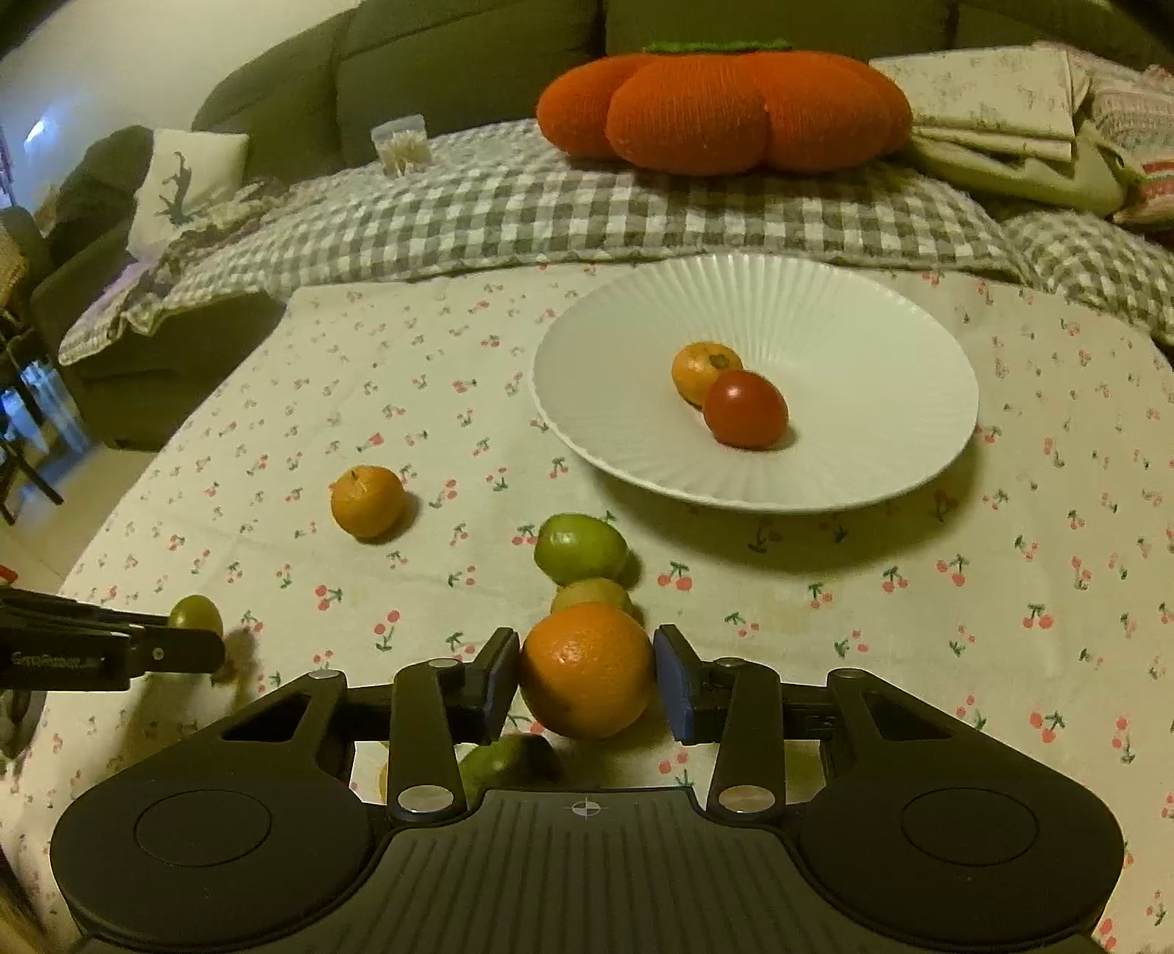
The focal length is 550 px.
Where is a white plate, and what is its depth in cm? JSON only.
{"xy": [878, 385], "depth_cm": 24.3}
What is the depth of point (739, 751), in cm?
6.8
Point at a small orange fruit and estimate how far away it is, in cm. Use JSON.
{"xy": [585, 677], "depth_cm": 12.1}
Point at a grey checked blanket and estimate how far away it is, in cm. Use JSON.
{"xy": [499, 200], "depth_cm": 42.5}
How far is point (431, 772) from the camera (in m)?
0.063
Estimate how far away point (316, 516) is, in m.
0.269
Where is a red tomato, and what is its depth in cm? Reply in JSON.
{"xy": [743, 409], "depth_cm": 22.6}
